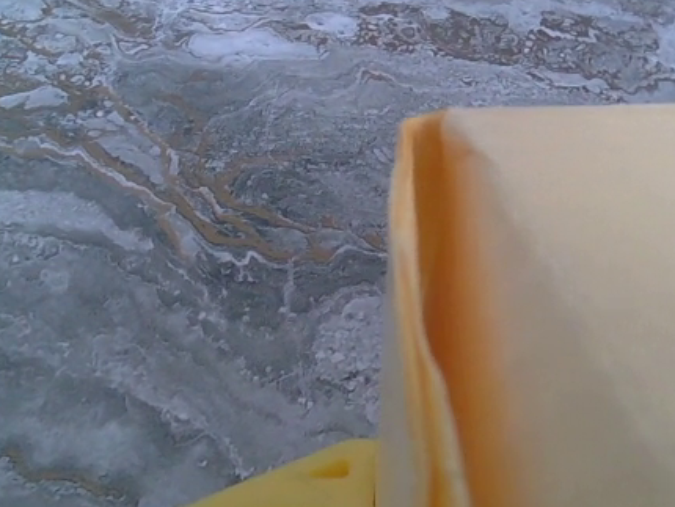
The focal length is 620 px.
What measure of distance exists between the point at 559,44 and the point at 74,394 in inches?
7.56

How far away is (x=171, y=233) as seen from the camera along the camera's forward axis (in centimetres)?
15.3

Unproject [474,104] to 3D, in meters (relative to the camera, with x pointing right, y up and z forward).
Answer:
(0.044, 0.048, 0.193)

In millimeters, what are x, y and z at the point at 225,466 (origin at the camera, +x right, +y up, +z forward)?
(-22, -42, 125)

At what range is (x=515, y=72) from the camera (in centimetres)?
20.5

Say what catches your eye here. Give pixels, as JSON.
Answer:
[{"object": "paper box", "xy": [664, 338]}]

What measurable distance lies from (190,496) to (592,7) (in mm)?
225

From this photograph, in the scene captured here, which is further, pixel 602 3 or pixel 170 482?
pixel 602 3

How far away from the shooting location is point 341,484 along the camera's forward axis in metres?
0.076

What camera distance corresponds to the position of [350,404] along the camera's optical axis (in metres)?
0.135

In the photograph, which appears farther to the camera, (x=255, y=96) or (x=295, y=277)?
(x=255, y=96)

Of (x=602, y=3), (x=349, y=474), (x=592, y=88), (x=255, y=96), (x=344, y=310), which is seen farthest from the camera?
(x=602, y=3)

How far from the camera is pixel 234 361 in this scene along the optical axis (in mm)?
137

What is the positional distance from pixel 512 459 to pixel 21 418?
0.099m

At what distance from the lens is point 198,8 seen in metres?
0.200

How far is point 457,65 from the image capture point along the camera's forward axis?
0.203 m

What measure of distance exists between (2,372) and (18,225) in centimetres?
3.7

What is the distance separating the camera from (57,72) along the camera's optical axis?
17.7 cm
